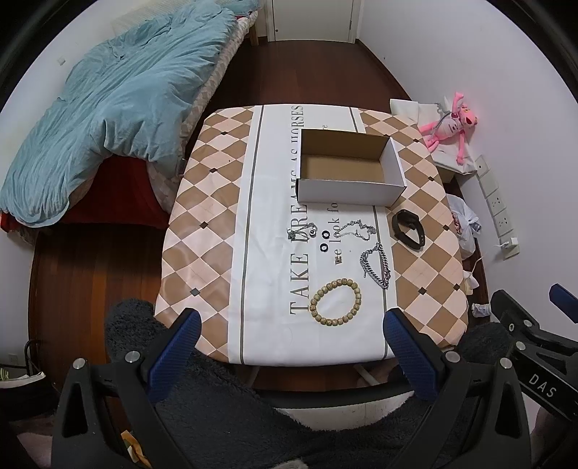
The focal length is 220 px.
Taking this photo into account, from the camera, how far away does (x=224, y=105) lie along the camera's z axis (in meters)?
1.138

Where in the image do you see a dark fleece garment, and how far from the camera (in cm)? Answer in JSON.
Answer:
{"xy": [253, 408], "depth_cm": 25.1}

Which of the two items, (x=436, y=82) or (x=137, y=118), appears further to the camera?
(x=436, y=82)

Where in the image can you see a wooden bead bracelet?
[336, 302]

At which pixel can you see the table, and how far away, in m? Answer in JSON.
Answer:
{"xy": [213, 202], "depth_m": 0.390}

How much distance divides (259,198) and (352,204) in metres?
0.167

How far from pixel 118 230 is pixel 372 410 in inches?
47.26

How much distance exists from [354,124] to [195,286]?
0.492 meters

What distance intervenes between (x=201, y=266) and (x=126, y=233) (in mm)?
816

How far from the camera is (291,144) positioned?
438 millimetres

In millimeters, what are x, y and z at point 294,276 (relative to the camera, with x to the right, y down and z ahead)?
(6, 48, 344)

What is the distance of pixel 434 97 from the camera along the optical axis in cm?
81.4

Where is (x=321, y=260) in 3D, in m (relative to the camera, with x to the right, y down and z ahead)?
(0.050, 0.024, 0.353)

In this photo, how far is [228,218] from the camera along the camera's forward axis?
1.243 ft

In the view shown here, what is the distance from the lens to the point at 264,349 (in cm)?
30.7

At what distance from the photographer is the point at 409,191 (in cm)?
39.6

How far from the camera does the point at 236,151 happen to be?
0.434m

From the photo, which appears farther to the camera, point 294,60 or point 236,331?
point 294,60

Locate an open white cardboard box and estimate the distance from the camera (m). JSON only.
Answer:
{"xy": [349, 190], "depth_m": 0.343}

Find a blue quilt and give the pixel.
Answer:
[108, 101]

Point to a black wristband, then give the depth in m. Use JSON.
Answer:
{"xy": [408, 229], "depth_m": 0.368}

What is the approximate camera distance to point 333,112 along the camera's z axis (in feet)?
1.567

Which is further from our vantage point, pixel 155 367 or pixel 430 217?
pixel 430 217
